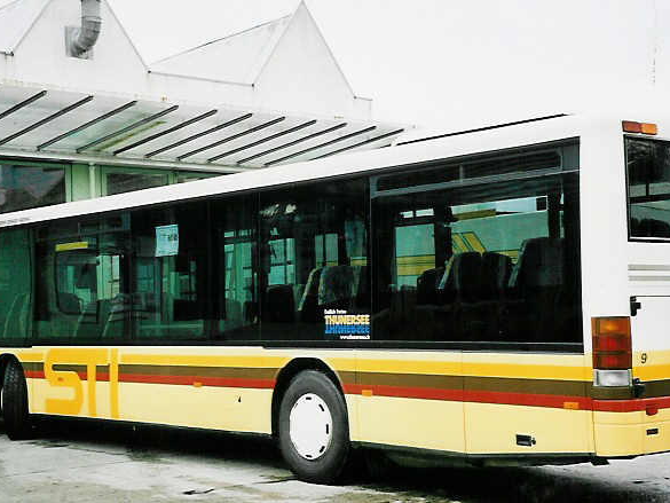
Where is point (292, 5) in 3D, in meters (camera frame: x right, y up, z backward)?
(-0.84, 4.86, -22.07)

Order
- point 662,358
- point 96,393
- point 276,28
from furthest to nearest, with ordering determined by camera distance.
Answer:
point 276,28 > point 96,393 > point 662,358

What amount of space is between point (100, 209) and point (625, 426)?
23.1ft

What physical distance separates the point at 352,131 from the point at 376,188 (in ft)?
24.6

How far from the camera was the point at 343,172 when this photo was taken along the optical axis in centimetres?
935

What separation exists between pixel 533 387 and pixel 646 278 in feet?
3.50

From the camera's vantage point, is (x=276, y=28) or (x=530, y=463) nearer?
(x=530, y=463)

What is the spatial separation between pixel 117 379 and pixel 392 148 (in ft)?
14.8

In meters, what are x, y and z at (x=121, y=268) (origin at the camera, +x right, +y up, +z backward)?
(-2.27, -0.18, -11.86)

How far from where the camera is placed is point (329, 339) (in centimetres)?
935

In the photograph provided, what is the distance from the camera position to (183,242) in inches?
438

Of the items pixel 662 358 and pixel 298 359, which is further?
pixel 298 359

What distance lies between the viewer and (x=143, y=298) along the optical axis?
11578 mm

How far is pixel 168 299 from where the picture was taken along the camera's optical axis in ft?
36.9

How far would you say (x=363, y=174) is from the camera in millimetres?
9146

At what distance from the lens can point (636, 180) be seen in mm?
7426

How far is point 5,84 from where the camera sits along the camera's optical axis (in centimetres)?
1293

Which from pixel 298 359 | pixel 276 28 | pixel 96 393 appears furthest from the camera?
pixel 276 28

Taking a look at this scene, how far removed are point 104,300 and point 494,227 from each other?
555 cm

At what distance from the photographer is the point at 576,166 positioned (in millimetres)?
7430

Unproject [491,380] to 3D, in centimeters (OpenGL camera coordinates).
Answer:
(112, -93, -790)

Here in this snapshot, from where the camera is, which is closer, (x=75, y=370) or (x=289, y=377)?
(x=289, y=377)

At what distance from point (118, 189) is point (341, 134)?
3635 millimetres
